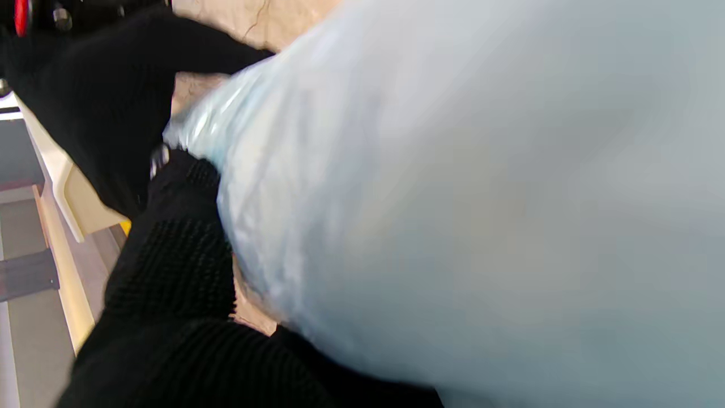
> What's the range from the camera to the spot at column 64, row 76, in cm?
12.7 centimeters
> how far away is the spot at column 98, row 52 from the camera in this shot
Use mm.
127 millimeters
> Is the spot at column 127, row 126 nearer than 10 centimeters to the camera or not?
no
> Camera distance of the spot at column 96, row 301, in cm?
46.6 centimeters
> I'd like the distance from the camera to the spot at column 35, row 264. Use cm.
50.4 centimeters
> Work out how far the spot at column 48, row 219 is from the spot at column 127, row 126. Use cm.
69.0 centimeters
